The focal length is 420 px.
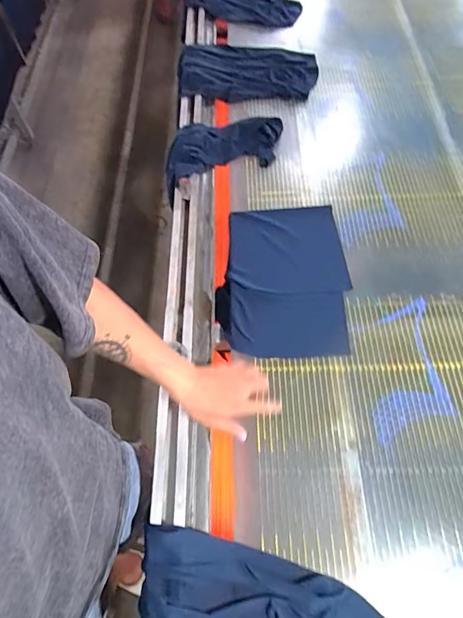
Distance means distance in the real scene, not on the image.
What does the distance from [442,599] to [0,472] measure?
1.973 ft

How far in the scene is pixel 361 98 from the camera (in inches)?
42.91

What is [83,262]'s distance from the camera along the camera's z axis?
0.466 meters

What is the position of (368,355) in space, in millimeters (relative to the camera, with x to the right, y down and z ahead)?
(243, 82, 744)

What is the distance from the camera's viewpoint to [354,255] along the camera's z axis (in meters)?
0.895

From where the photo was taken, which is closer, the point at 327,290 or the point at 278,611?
the point at 278,611

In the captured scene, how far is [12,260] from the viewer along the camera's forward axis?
1.099 ft

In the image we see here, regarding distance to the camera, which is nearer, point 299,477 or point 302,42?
point 299,477

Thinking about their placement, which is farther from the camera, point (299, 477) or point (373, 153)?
point (373, 153)

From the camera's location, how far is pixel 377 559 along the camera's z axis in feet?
1.944

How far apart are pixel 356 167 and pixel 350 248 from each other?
0.684 ft

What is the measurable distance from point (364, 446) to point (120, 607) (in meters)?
0.927

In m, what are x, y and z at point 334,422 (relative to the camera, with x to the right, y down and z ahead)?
(0.168, 0.185, 0.686)

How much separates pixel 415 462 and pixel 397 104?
853 mm

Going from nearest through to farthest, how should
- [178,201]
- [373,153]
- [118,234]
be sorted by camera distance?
[178,201] → [373,153] → [118,234]

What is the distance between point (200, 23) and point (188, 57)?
0.561 feet

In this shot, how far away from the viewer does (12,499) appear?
28.9 cm

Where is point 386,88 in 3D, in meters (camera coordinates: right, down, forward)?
(0.388, -0.553, 1.048)

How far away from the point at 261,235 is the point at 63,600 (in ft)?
2.252

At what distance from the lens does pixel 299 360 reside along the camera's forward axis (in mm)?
733

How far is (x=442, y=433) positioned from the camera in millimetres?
679

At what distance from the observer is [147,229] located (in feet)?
6.211

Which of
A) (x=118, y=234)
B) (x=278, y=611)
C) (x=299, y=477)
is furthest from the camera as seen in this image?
(x=118, y=234)
